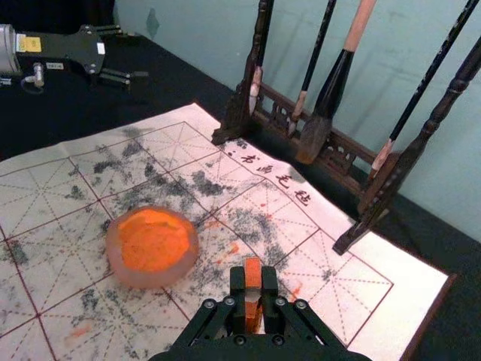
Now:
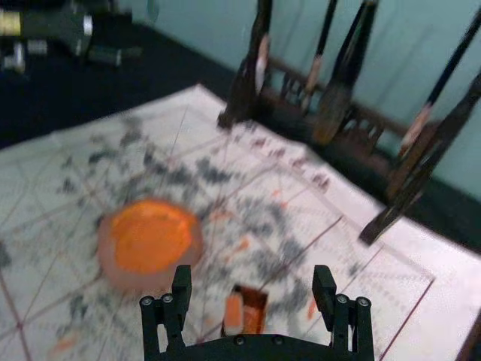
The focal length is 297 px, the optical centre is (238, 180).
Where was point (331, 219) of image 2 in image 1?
[309, 230]
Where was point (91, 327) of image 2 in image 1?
[101, 318]
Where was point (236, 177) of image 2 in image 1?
[228, 190]
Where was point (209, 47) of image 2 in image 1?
[205, 66]
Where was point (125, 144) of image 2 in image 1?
[127, 156]
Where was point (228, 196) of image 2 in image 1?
[220, 206]
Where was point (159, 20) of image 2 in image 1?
[158, 34]
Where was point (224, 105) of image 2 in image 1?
[218, 124]
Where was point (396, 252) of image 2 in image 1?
[363, 260]
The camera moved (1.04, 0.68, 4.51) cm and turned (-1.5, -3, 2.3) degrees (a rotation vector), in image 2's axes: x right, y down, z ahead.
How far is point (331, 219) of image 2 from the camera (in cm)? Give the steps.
Match in image 1: (309, 230)
Lens distortion: small
Corrected for the turn = (309, 230) rotated by (1.5, 3, -2.3) degrees = (327, 219)
Shift in x = 327 - 331 = -4 px, too small to triangulate
Estimated depth ≈ 32.3 cm
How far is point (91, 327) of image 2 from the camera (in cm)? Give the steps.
Match in image 1: (101, 318)
Lens distortion: small
Corrected for the turn = (101, 318) rotated by (1.5, 3, -2.3) degrees = (126, 311)
Shift in x = 126 - 91 = 35 px
Pixels from centre = 126 - 238 = -112 px
Depth = (focal length * move right - pixels from centre * move ahead) / shift = (297 * 1.04 - (-112) * 4.51) / 35 = (308.88 - (-505.12)) / 35 = 814 / 35 = 23.3 cm
